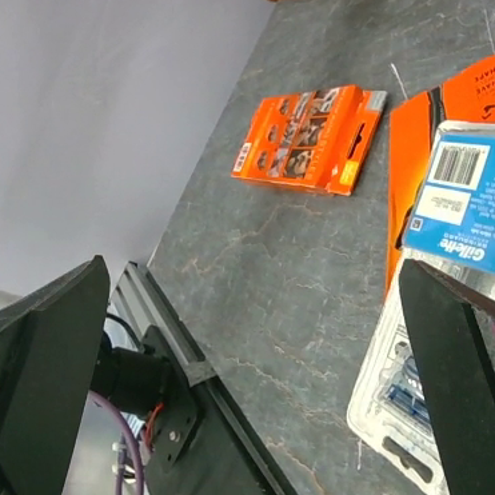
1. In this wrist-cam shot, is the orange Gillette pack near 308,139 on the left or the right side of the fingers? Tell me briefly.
Should be right.
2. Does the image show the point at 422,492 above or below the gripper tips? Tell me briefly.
In the image, the point at 422,492 is below the gripper tips.
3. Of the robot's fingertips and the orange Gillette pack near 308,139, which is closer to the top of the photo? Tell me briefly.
The orange Gillette pack near 308,139 is nearer the top of the photo than the robot's fingertips.
